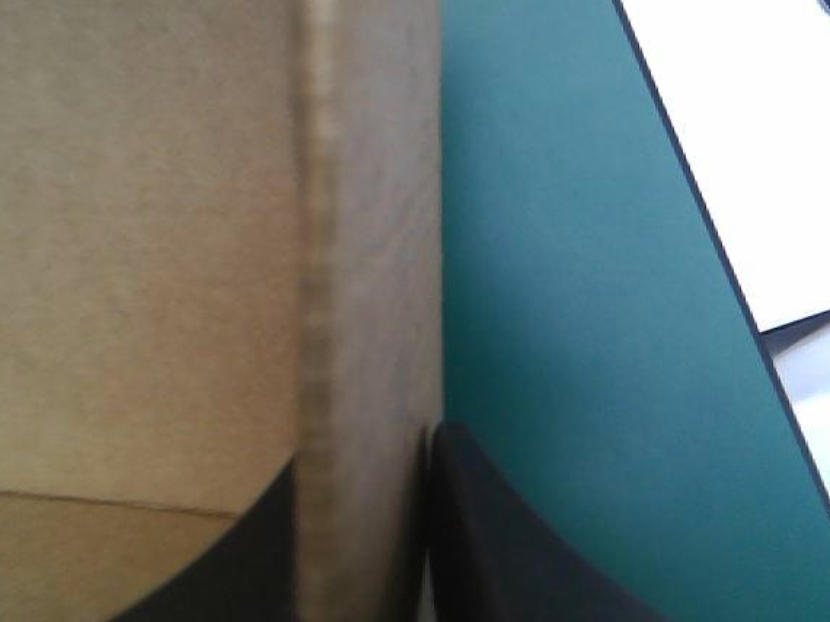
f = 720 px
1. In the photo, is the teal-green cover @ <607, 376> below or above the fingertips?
In the photo, the teal-green cover @ <607, 376> is above the fingertips.
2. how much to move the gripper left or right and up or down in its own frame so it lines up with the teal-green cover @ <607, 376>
Move 7.2cm to the right and 3.7cm down.
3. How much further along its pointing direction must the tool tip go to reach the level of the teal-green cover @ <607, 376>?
I'd say 10.5cm.
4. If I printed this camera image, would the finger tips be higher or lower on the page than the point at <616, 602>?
In the camera image, the finger tips appear higher than the point at <616, 602>.
